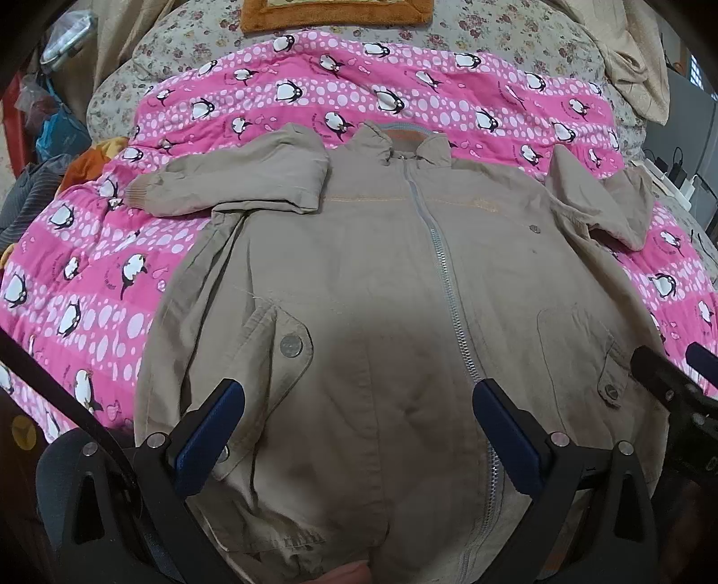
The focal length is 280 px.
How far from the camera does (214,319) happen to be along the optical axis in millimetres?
173

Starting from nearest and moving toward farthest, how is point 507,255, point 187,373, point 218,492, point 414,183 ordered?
point 218,492, point 187,373, point 507,255, point 414,183

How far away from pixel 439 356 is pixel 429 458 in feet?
0.199

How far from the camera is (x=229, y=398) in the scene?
0.093 m

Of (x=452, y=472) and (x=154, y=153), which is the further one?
(x=154, y=153)

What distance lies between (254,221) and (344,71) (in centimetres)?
36.2

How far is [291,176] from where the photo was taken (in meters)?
0.263

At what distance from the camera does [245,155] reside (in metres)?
0.305

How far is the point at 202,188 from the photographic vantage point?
26.1cm

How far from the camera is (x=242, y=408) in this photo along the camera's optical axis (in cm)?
10.2

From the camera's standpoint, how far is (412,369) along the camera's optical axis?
0.154 metres

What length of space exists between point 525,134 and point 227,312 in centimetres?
57.1

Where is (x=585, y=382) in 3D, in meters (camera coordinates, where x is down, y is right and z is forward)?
(0.059, 0.164, 0.144)

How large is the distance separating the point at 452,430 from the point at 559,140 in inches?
22.50

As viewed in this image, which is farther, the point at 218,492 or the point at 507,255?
the point at 507,255

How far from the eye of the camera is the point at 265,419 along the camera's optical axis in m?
0.144

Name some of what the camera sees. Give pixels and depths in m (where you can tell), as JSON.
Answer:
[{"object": "large khaki zip-up jacket", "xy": [382, 269], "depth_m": 0.204}, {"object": "pink penguin quilt", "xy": [90, 279]}, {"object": "snap pocket", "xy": [287, 346], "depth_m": 0.168}]

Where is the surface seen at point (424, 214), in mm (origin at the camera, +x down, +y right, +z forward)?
(-86, 64, 258)
